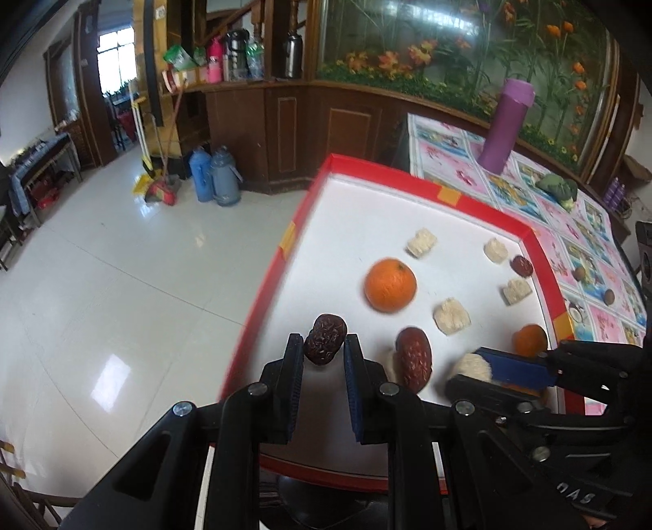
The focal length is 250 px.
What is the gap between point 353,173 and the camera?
250mm

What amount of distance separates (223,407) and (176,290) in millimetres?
1206

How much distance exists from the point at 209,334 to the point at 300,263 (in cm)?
93.1

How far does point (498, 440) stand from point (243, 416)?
0.077 m

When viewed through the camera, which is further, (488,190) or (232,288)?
(232,288)

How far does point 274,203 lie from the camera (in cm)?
151.6

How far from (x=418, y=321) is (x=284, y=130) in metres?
1.425

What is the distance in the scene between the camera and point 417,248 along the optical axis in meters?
0.185

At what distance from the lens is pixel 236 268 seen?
3.861 ft

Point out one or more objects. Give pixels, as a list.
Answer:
- window [116,57]

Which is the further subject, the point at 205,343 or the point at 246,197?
the point at 246,197

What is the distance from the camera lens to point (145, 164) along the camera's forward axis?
1.554 m

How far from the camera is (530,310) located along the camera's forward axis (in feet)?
0.591

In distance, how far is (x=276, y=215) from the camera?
1.444 metres

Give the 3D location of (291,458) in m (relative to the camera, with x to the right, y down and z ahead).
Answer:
(-0.016, 0.091, 0.101)

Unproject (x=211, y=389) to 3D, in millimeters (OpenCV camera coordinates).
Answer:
(-421, 427, 807)

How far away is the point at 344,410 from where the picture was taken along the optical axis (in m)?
0.119

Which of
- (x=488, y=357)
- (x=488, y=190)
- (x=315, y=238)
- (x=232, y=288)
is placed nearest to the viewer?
(x=488, y=357)
